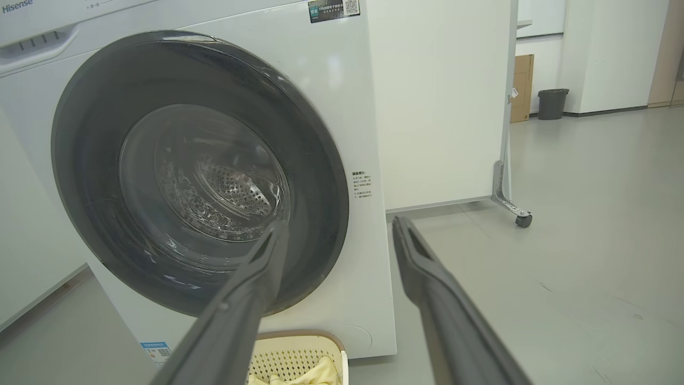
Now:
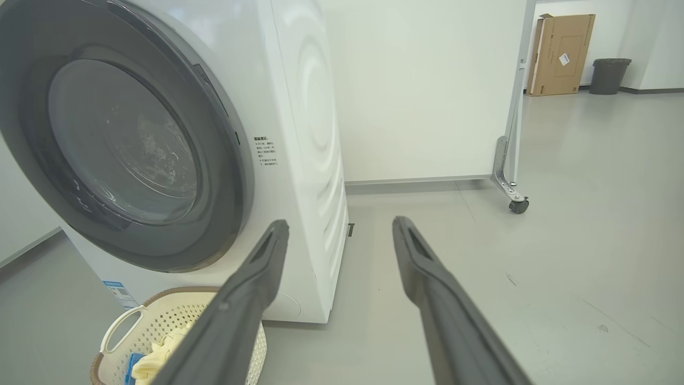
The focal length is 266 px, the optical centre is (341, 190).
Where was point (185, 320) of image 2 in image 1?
[246, 375]
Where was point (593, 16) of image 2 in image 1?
[532, 56]
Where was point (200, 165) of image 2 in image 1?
[296, 203]
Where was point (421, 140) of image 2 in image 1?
[429, 169]
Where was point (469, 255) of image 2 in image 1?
[499, 269]
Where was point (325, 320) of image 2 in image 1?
[395, 350]
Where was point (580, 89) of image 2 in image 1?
[530, 116]
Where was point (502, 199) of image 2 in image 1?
[507, 216]
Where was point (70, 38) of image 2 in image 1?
[174, 84]
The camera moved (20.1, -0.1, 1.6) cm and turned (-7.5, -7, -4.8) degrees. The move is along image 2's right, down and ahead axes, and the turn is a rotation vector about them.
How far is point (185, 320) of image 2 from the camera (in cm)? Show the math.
Match in image 1: (246, 375)
Lens distortion: small
Without the rotation = (246, 375) rotated by (7.5, 7, 4.8) degrees = (275, 316)
Parallax in x = 275 - 185 = 90 px
Pixels from centre = 275 - 341 = -66 px
Depth = (focal length · move right - pixels from centre · move ahead) / parallax = (266 · 20.1 - (-66) · 1.6) / 90 = (5346.6 - (-105.6)) / 90 = 5452.2 / 90 = 60.6 cm
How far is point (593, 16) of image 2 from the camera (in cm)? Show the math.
Match in image 1: (532, 56)
Lens distortion: too large to triangulate
Depth by eye ≈ 242.1 cm
